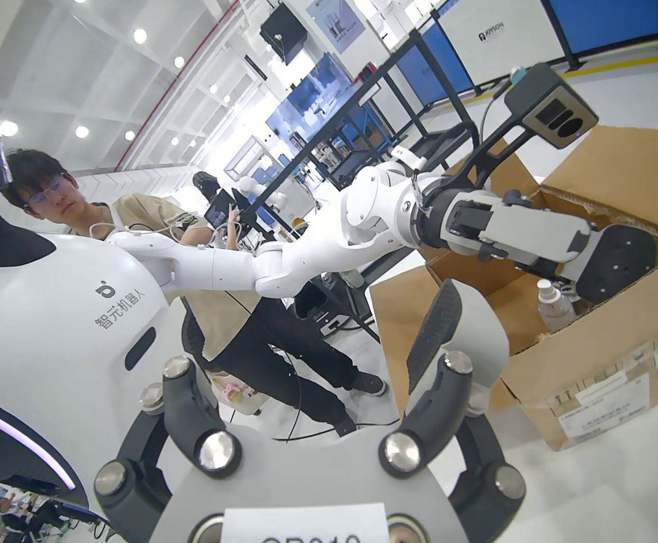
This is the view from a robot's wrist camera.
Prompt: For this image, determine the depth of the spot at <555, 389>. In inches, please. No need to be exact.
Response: 9 inches

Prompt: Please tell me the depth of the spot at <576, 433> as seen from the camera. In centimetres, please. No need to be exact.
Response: 27 centimetres

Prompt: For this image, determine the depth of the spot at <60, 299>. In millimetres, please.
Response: 248 millimetres

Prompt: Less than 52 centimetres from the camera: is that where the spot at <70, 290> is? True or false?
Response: True

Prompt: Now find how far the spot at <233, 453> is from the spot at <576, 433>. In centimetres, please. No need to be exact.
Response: 41 centimetres

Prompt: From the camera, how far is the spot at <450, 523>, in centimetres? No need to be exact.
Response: 5 centimetres

